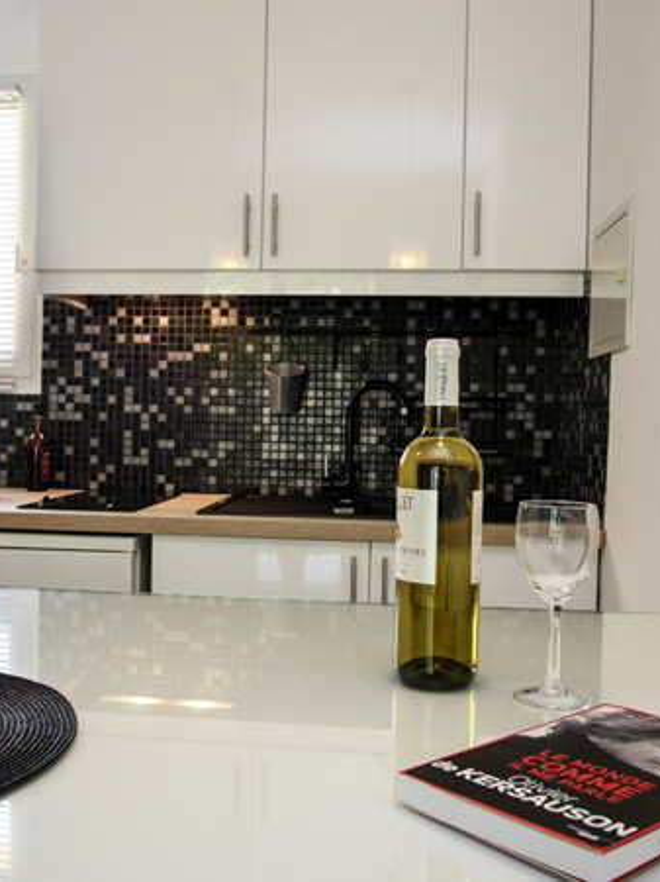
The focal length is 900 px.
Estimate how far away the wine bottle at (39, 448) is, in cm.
312.9
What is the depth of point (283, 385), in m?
2.971
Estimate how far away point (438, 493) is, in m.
0.827
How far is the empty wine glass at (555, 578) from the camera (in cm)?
82.0
